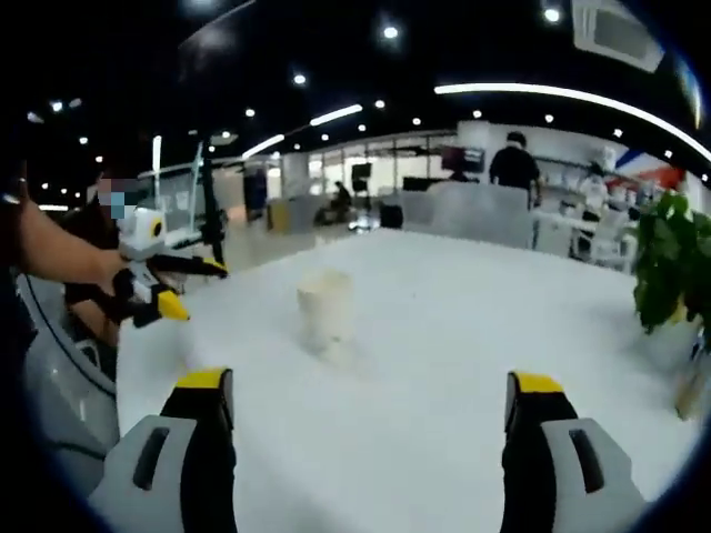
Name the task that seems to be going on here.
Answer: Handling a cup with hand-held grippers
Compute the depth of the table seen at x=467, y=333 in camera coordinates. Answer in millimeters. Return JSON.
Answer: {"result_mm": 354}
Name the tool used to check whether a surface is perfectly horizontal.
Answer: A spirit level
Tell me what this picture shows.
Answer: A fisheye view from a gripper shows a pale cup on a white table, with another gripper at the left, a leafy plant at the right, and people in an office behind.
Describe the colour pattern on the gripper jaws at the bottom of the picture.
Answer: The jaws are black with yellow tips, alongside grey-white slotted parts.
